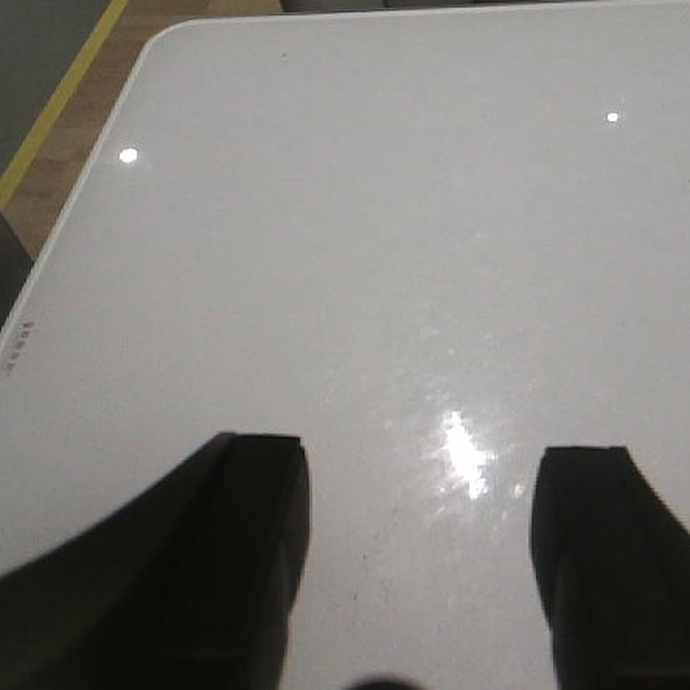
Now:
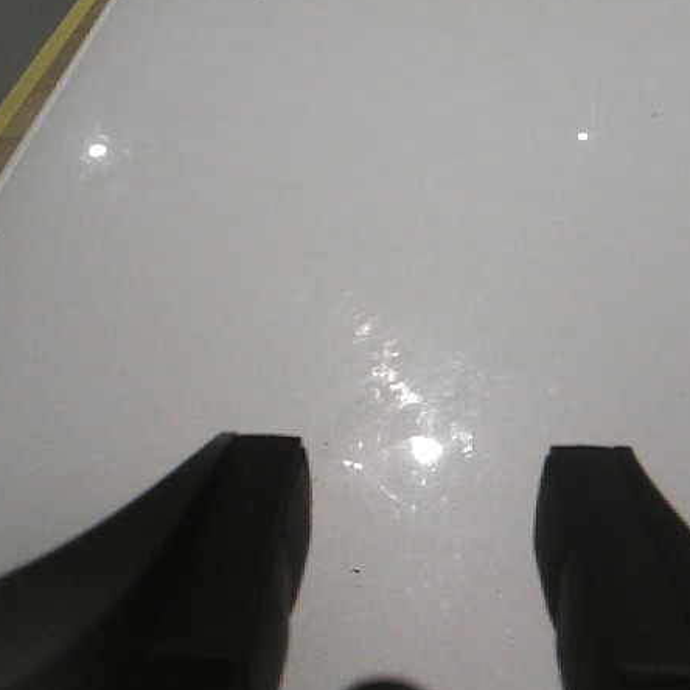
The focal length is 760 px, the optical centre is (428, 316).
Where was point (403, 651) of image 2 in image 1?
out of view
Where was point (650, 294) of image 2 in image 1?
out of view
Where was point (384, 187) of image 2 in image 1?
[415, 268]
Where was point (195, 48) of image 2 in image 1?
[221, 118]
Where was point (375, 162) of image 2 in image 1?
[405, 240]
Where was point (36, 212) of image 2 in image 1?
[72, 305]
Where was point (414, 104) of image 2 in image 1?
[442, 173]
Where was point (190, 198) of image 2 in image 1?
[222, 285]
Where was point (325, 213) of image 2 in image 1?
[357, 299]
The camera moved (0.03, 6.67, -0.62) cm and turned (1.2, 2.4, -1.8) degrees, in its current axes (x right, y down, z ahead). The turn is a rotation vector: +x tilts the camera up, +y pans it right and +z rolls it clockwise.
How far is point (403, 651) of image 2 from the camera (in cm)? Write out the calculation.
In image 1: out of view, so can't triangulate
Estimated depth ≈ 33.2 cm
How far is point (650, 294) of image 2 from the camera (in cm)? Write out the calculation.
In image 1: out of view, so can't triangulate
Estimated depth ≈ 45.6 cm
